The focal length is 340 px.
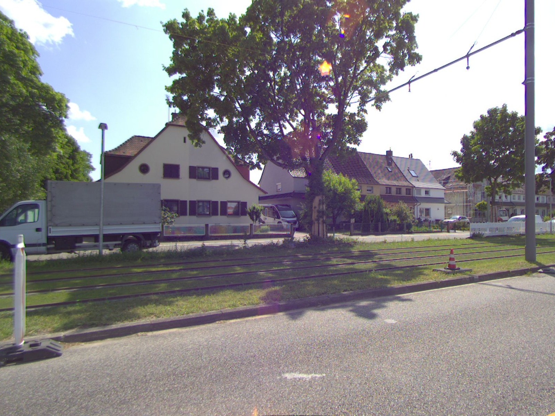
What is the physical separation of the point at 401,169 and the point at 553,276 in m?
42.7

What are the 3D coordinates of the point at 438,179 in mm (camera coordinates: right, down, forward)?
(27409, -4702, 56331)

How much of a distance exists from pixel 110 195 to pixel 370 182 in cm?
3501

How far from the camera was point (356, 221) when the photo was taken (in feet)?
119

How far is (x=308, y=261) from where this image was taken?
11.1 meters

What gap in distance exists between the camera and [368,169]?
4544 centimetres

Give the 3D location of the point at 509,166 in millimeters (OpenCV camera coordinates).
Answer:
(17126, -2918, 24128)

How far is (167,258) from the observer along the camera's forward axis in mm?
12098

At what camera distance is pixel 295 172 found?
38071 millimetres

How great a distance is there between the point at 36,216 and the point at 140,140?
18.9 meters

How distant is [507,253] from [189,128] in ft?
48.7

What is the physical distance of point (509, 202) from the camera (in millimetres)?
57887

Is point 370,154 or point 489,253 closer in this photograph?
point 489,253

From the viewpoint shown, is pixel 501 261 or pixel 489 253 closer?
pixel 501 261

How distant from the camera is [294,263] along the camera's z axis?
1043cm

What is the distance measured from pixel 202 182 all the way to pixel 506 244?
22.2 meters

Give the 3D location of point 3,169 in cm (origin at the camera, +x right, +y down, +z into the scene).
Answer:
(-1401, -189, 1849)

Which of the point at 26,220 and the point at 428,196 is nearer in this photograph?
the point at 26,220

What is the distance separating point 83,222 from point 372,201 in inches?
1031

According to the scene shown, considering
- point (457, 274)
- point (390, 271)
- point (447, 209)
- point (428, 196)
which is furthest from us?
point (447, 209)

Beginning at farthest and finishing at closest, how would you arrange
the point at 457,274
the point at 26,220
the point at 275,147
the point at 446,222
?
the point at 446,222 > the point at 275,147 > the point at 26,220 > the point at 457,274

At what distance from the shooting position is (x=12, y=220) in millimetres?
12167

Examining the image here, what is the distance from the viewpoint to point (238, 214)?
30.5m
